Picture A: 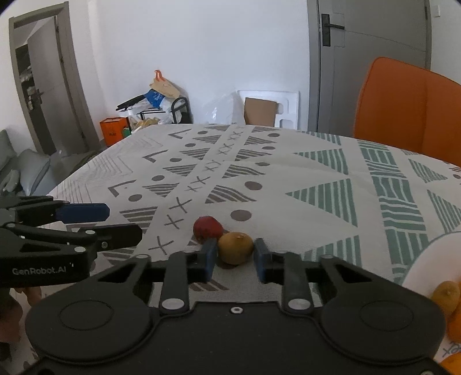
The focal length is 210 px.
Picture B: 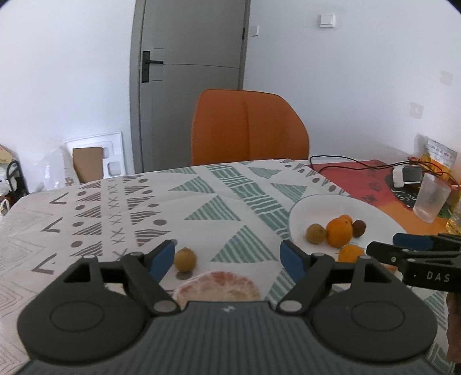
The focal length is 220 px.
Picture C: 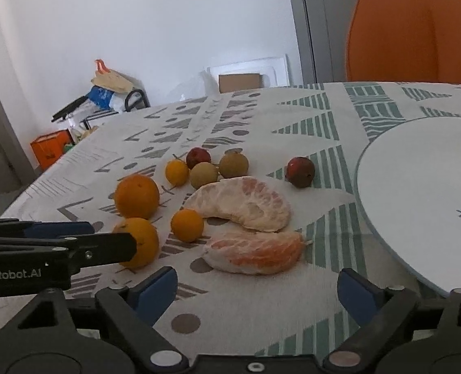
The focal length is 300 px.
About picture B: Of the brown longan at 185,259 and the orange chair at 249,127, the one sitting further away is the orange chair.
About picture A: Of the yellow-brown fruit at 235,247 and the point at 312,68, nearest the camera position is the yellow-brown fruit at 235,247.
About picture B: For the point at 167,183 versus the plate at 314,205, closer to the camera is the plate at 314,205.
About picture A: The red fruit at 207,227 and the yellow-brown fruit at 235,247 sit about 1.3 inches from each other.
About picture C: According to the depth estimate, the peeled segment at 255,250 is 7.1 inches from the camera.
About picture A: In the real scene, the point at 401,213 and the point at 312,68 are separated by 53.7 inches, point to point.
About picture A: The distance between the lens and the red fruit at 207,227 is 6.8 inches.
